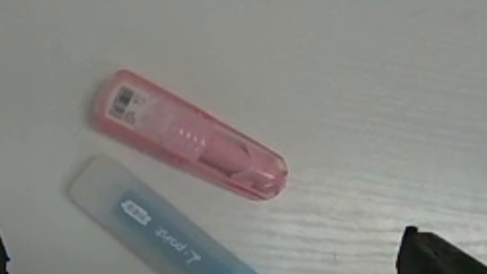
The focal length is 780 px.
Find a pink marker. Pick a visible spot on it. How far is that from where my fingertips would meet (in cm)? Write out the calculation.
Where the fingertips would meet: at (198, 248), depth ≈ 14.9 cm
Pink marker: at (136, 110), depth ≈ 32.0 cm
Ahead = object depth - fingertip depth = 32.0 - 14.9 = 17.1 cm
Right of the fingertips ≈ -3.3 cm
Down from the fingertips ≈ -3.6 cm
Distance = √(ahead² + right² + down²) = √(17.1² + (-3.3)² + (-3.6)²) = 17.8 cm
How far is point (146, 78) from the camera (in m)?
0.334
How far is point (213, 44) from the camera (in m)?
0.339
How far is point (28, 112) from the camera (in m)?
0.328
